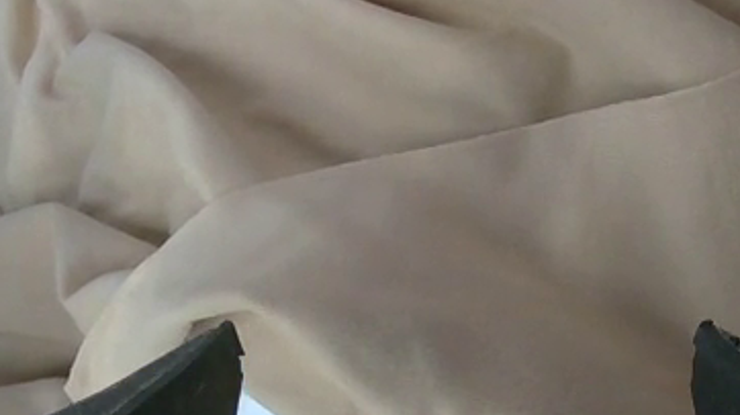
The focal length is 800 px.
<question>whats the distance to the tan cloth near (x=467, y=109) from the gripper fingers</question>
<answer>3.8 inches</answer>
